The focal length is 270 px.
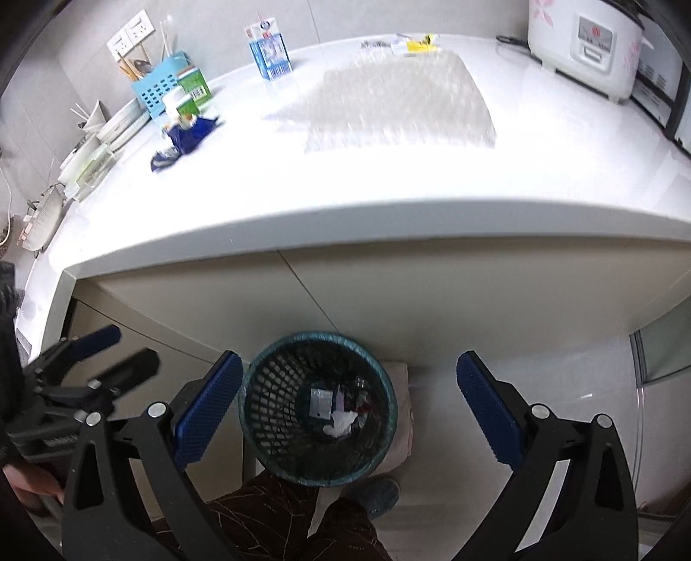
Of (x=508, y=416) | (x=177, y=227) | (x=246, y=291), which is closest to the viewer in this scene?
(x=508, y=416)

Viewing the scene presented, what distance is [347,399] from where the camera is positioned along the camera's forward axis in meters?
0.631

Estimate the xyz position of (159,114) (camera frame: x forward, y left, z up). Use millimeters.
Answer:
(453, 507, 439)

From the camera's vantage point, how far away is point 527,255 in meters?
0.215

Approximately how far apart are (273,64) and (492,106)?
1.089 feet

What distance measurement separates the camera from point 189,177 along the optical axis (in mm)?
219

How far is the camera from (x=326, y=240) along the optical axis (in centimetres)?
18.5

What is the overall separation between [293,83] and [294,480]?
62.1 centimetres

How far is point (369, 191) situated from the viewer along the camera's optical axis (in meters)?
0.158

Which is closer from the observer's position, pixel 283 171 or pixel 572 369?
pixel 283 171

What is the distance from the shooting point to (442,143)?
0.170m

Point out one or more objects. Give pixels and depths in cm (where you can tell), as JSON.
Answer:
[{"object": "blue milk carton", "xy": [268, 54]}, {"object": "rice cooker", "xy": [582, 41]}, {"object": "bubble-wrap sheet", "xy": [388, 101], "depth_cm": 21.4}]

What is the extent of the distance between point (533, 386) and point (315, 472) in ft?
2.690

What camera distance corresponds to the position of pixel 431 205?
152mm

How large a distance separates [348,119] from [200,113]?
11.23 inches

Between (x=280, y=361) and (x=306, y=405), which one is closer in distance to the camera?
(x=280, y=361)

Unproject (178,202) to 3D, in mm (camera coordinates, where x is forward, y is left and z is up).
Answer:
(202, 161, 73)

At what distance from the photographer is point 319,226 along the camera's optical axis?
173 mm
